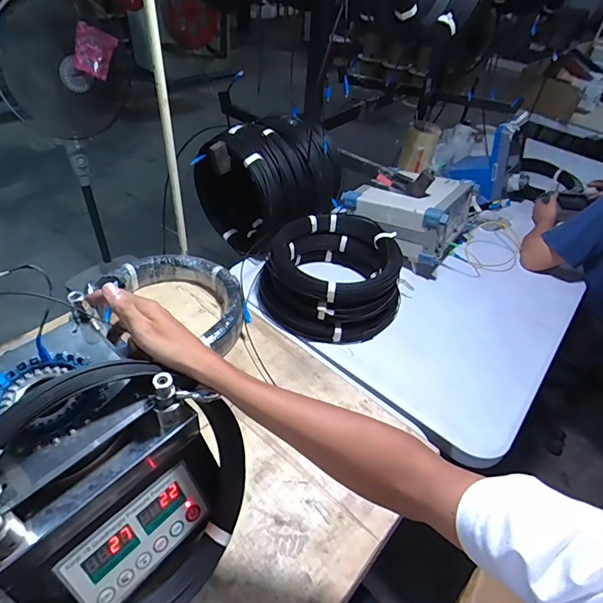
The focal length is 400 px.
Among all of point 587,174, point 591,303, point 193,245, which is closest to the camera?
point 591,303

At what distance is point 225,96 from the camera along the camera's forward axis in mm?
1351

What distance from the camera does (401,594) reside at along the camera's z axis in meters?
1.178

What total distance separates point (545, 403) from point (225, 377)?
5.428 feet

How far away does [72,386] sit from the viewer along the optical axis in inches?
15.04

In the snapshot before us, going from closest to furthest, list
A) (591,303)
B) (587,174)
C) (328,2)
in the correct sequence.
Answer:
(328,2), (591,303), (587,174)

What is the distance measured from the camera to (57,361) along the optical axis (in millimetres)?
450

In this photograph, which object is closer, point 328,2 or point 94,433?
point 94,433

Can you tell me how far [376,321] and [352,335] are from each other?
0.063 m

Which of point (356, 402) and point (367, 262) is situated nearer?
point (356, 402)

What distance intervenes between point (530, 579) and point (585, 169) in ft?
5.286

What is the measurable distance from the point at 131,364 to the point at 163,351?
3.4 cm

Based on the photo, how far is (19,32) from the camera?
49.81 inches

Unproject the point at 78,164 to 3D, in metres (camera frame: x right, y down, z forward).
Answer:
(-0.878, -0.540, 1.583)

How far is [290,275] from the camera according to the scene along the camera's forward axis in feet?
2.870

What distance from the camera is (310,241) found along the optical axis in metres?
1.049

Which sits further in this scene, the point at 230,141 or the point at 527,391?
the point at 230,141

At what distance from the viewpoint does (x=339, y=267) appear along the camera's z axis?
1.102 meters

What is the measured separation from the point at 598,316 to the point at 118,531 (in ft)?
4.037

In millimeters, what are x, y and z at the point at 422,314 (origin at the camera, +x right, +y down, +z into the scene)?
(301, 33, 1008)

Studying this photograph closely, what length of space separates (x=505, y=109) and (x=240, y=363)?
156.7 cm

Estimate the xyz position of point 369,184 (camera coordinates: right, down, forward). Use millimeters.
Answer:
(196, -336, 1162)

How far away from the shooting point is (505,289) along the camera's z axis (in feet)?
3.484
